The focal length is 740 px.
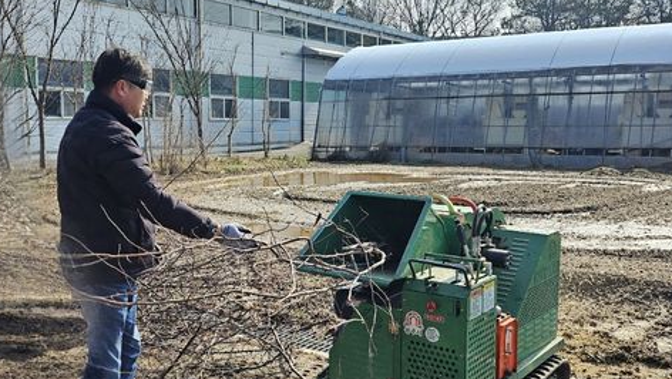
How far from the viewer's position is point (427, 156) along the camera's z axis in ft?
83.4

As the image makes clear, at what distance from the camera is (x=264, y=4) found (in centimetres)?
3243

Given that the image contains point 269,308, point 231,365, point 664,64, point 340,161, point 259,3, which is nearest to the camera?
point 269,308

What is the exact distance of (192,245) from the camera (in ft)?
10.6

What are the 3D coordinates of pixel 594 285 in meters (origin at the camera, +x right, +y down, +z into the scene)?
(2.54, 0.95, 7.54)

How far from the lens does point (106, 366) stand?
10.4 ft

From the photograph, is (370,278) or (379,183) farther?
(379,183)

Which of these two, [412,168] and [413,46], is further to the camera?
[413,46]

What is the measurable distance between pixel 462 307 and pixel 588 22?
58.7 metres

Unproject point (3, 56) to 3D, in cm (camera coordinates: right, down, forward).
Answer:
(-730, -294, 1572)

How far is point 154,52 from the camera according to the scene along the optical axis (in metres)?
25.4

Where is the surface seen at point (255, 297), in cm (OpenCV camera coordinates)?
(-37, 49, 335)

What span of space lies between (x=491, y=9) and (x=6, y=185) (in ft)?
180

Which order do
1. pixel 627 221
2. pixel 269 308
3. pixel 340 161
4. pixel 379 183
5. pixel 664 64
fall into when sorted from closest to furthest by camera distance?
pixel 269 308 → pixel 627 221 → pixel 379 183 → pixel 664 64 → pixel 340 161

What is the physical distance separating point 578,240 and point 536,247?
6.46 m

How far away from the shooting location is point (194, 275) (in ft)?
11.3

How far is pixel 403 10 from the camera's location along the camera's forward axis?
62.8 meters

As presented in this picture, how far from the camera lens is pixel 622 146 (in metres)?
22.3

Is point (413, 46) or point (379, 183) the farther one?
point (413, 46)

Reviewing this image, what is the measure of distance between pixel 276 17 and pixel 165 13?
882cm

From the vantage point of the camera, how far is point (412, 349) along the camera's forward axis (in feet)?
11.3

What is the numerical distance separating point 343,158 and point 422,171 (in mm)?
5809

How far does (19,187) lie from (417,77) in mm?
15870
